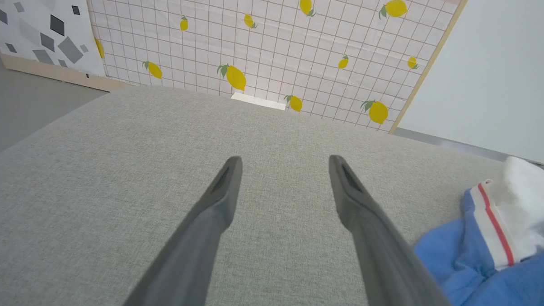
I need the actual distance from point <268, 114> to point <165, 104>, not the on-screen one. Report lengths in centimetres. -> Around 16.4cm, point to point.
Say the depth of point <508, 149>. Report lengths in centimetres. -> I'd estimate 107.2cm.
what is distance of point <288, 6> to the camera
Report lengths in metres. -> The depth is 0.697m.
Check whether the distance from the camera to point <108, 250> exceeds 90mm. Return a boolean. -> True
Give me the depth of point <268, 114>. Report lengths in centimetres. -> The depth is 37.9cm.
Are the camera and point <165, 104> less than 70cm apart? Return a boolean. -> True
